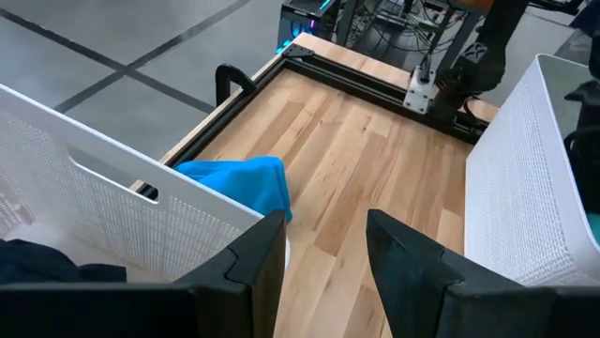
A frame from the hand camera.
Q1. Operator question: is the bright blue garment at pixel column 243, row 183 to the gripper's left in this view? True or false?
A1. true

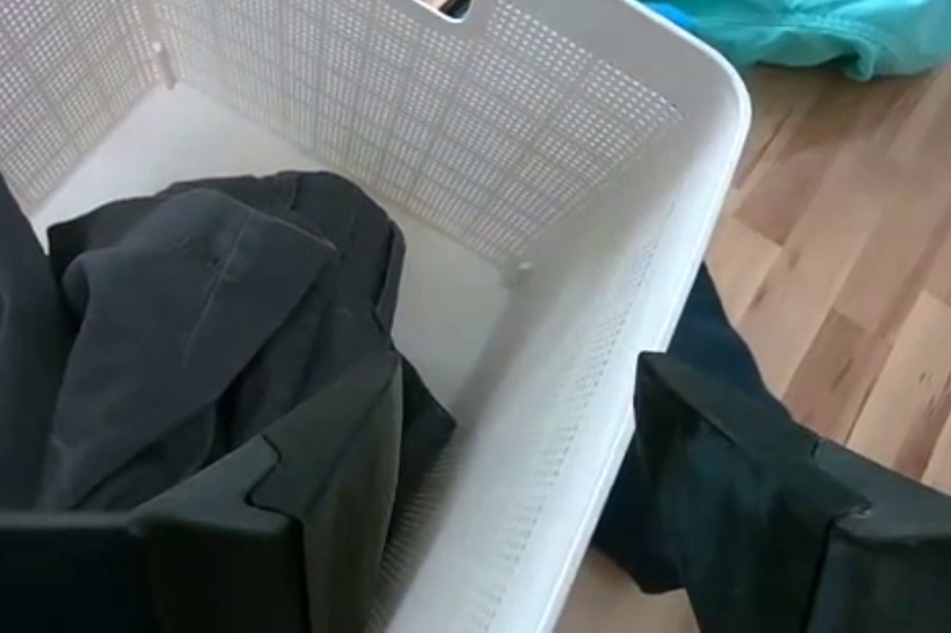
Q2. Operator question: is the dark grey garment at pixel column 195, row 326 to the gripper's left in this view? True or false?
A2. true

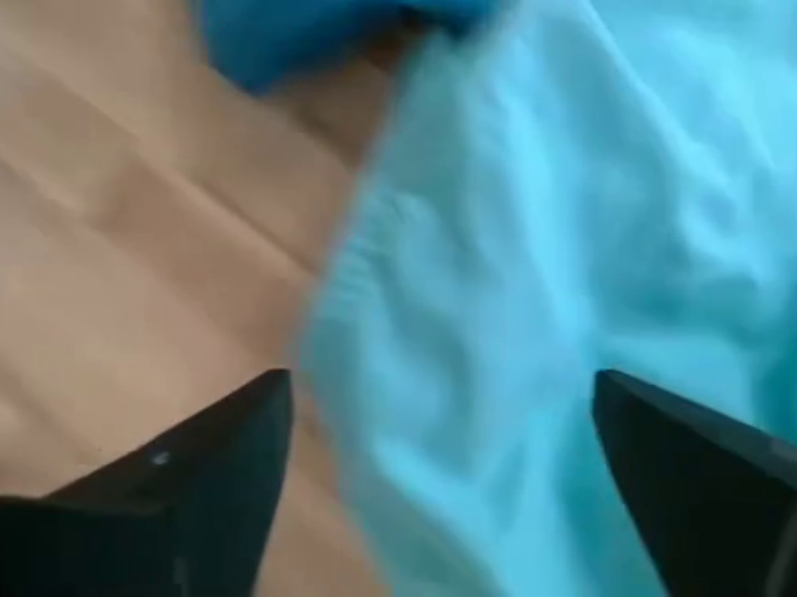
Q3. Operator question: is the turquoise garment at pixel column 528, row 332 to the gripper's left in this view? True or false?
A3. false

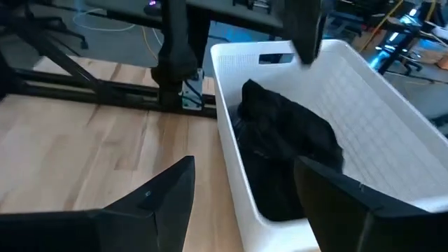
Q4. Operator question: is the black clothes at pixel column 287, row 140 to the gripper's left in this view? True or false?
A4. false

